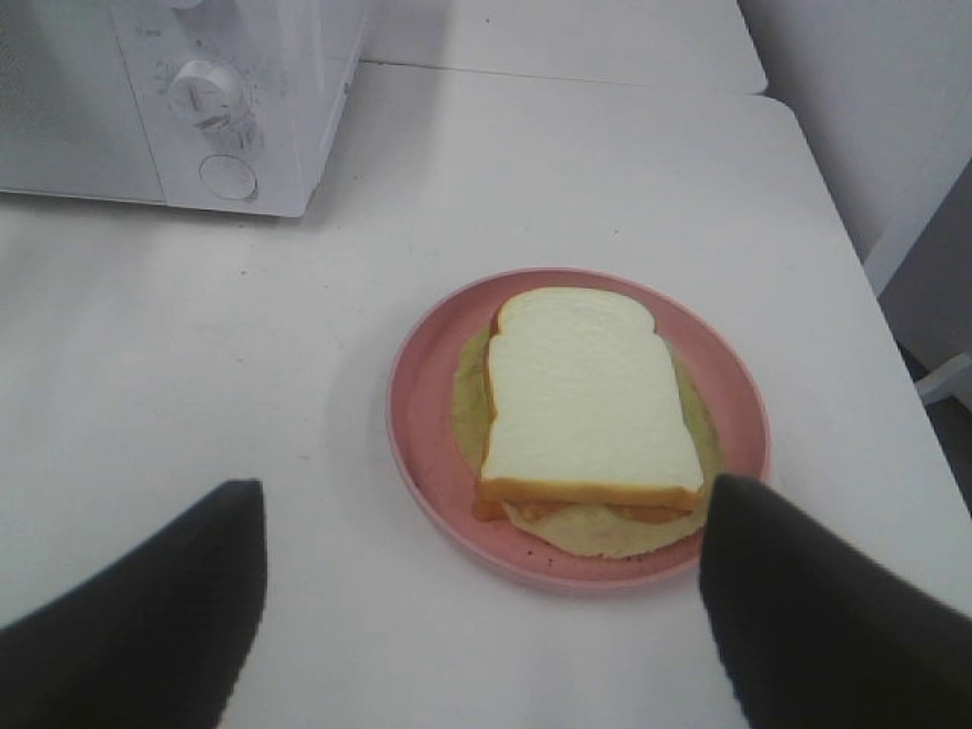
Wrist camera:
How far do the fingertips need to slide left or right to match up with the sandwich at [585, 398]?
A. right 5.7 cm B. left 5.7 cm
A. right 5.7 cm
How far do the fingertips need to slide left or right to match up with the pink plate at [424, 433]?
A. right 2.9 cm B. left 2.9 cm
B. left 2.9 cm
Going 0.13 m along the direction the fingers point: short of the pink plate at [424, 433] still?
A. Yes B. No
A. Yes
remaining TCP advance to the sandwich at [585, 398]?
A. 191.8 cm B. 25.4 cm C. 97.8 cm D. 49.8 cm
B. 25.4 cm
